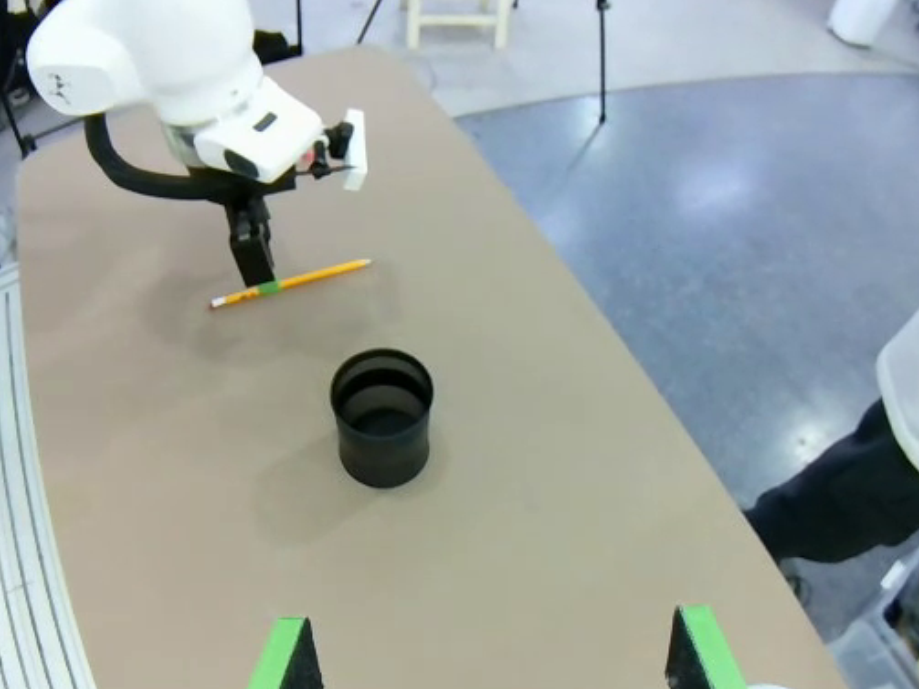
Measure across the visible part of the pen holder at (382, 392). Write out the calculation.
True size ~ 12.0 cm
Opposite edges: (381, 349), (381, 487)
Apparent size = 487 - 349 = 138 px
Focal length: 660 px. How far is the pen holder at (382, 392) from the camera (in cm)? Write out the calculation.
Depth = focal length * true size / apparent size = 660 * 12.0 / 138 = 57.4 cm
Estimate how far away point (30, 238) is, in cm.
68.2
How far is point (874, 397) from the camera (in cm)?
192.6
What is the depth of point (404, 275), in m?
0.699
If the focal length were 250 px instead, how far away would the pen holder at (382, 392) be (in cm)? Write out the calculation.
Depth = focal length * true size / apparent size = 250 * 12.0 / 138 = 21.7 cm
